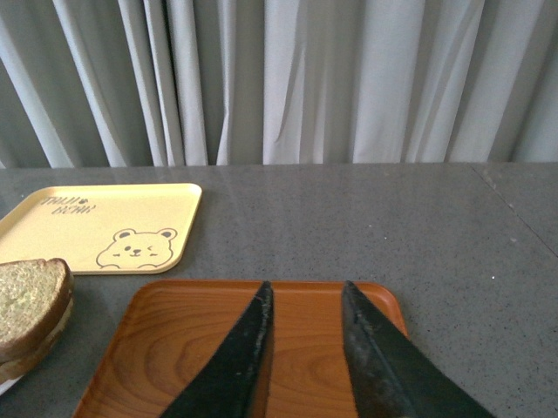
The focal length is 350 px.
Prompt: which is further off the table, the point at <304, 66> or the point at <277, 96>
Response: the point at <304, 66>

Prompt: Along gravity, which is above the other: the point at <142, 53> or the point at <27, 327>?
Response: the point at <142, 53>

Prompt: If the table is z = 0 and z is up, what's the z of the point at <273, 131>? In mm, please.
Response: 77 mm

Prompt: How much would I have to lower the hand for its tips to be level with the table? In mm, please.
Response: 240 mm

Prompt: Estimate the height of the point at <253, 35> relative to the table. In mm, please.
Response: 240 mm

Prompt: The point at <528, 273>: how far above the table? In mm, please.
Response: 0 mm

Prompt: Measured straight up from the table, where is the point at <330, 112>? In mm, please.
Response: 109 mm

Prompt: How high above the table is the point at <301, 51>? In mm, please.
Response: 220 mm

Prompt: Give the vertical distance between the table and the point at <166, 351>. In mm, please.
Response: 0 mm

